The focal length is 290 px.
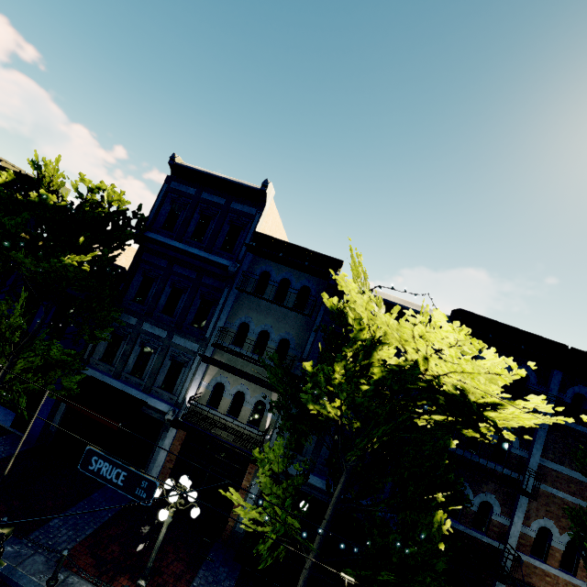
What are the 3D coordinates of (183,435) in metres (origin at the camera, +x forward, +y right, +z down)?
(12.28, -4.59, 5.93)

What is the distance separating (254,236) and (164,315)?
18.5 feet

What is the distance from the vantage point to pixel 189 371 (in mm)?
12797

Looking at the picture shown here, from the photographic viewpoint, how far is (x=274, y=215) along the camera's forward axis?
15.8m

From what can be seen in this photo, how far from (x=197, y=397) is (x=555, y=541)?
14.3 metres

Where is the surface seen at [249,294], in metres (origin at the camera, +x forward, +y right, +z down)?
(13.09, -1.94, 0.06)

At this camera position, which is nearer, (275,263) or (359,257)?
(359,257)

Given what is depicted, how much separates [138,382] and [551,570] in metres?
17.2

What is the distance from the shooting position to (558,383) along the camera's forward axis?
11.2 m

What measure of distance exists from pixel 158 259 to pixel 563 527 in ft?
64.0

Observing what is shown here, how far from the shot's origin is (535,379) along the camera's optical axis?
11.4 metres

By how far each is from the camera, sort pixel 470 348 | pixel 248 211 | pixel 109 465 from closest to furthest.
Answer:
pixel 470 348 → pixel 109 465 → pixel 248 211

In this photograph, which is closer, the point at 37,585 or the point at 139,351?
the point at 37,585

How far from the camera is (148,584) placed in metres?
8.84

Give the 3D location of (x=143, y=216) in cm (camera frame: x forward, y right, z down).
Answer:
(1354, -692, -353)

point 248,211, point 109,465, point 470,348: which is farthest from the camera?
point 248,211

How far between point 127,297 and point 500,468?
17.3m

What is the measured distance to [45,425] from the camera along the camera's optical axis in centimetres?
1289

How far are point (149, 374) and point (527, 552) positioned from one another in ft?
52.5

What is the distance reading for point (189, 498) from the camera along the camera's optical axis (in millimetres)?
8156

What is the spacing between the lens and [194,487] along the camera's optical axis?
12164 mm

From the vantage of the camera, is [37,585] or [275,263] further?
[275,263]

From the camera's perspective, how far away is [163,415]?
12.5 meters
